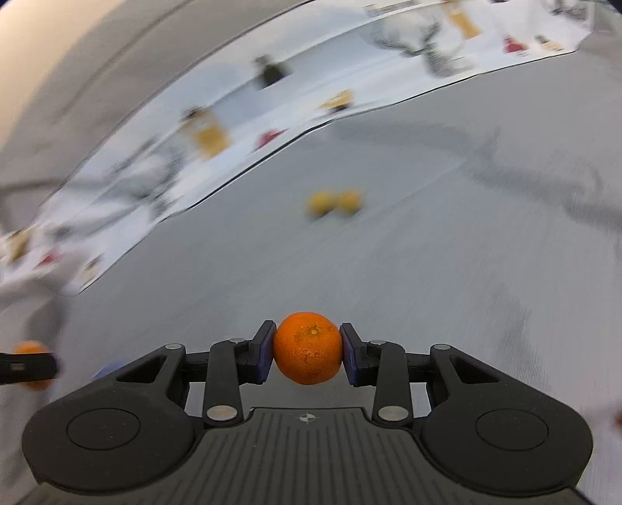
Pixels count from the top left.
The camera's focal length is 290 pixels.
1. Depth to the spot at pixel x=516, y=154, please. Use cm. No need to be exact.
25
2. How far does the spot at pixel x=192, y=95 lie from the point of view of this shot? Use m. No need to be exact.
0.44
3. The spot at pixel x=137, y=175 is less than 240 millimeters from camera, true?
no
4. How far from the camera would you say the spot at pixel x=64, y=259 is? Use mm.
464
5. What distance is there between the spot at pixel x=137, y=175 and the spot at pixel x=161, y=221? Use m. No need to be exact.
0.14
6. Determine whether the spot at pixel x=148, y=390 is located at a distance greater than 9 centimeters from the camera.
no
